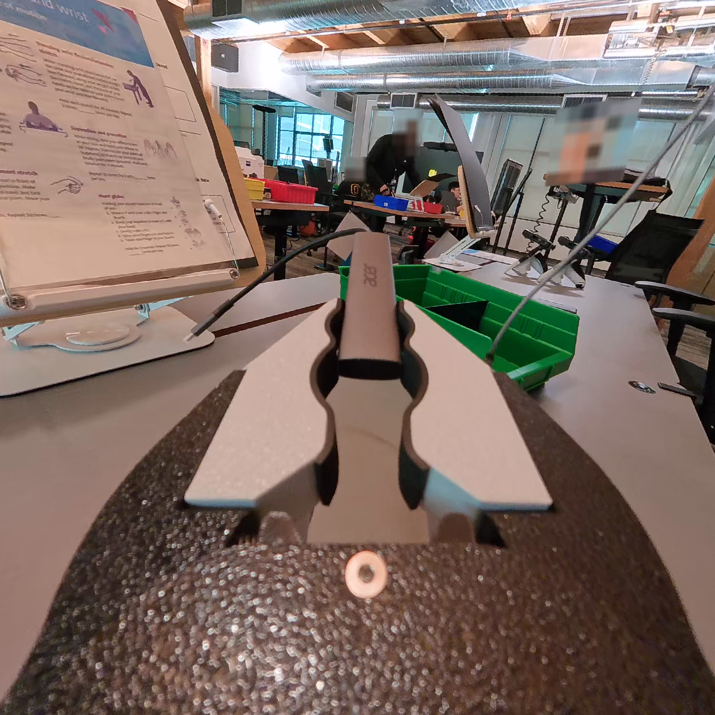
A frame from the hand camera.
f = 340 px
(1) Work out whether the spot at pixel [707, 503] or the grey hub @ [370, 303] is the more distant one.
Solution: spot at pixel [707, 503]
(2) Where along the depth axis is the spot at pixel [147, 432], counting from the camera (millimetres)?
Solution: 309
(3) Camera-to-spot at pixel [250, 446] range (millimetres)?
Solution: 76
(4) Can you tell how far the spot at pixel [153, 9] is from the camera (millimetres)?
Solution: 380
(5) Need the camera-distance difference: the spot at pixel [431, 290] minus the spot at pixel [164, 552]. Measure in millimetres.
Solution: 578
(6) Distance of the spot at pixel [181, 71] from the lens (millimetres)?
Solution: 396
